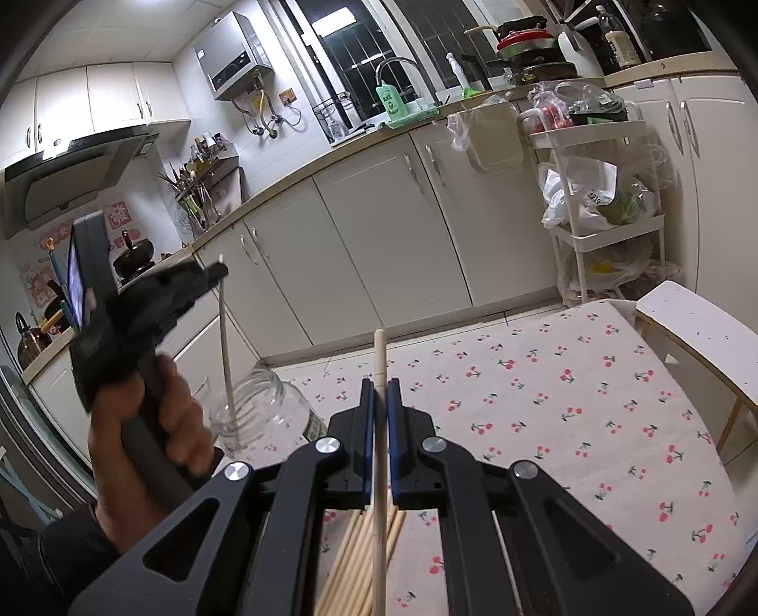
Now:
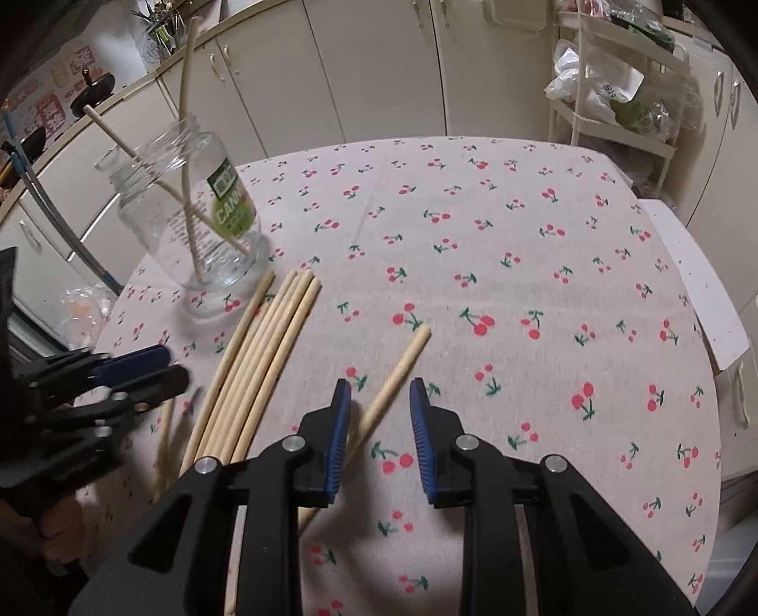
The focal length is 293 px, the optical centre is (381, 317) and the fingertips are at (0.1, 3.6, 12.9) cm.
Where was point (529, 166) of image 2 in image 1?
[547, 350]
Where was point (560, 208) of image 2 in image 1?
[576, 386]
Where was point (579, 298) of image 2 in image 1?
[596, 465]
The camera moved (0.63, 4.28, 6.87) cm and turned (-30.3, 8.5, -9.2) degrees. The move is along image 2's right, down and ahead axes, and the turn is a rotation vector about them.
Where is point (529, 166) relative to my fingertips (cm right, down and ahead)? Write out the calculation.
In image 1: (547, 350)
Lens distortion: too large to triangulate
Depth by eye ≈ 20.1 cm
Right of the camera ≈ 12.6 cm
Down from the camera ≈ -12.9 cm
From the fingertips = (right, down, depth) - fingertips = (12.6, -12.9, 20.1) - (0.1, 3.6, 12.9) = (12.5, -16.5, 7.2) cm
Is that point where the fingertips would close? no
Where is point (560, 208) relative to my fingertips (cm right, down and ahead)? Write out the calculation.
In image 1: (576, 386)
Lens distortion: too large to triangulate
Depth by eye ≈ 17.1 cm
Right of the camera ≈ 12.9 cm
Down from the camera ≈ -7.8 cm
From the fingertips = (right, down, depth) - fingertips = (12.9, -7.8, 17.1) - (0.1, 3.6, 12.9) = (12.8, -11.4, 4.2) cm
Is that point where the fingertips would close? no
